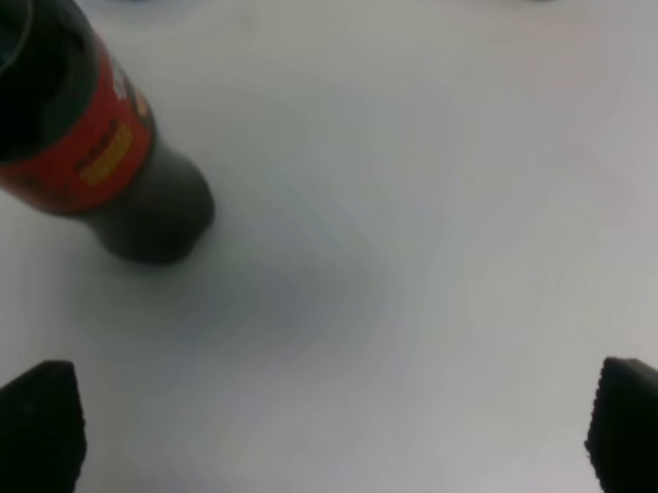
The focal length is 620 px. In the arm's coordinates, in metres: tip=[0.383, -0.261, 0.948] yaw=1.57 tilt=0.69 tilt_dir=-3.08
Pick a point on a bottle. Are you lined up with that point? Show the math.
Bottle: at (93, 144)
Going straight down, the gripper lands at: (342, 421)
Offset right in the picture ≈ -0.075 m
Offset up in the picture ≈ 0.079 m
Picture right, in the arm's axes = (cos(yaw), sin(yaw)) = (cos(1.57), sin(1.57)) = (0.001, 1.000)
Picture up, in the arm's axes = (-sin(yaw), cos(yaw)) = (-1.000, 0.001)
Move = offset right × picture right + offset up × picture up = -0.075 × (0.001, 1.000) + 0.079 × (-1.000, 0.001) = (-0.079, -0.075) m
Target = tip + move = (0.383, -0.261) + (-0.079, -0.075) = (0.304, -0.336) m
Distance to move = √((-0.079)² + (-0.075)²) = 0.109 m
Lined up (within 0.02 m)? 0.109 ≥ 0.02, so no
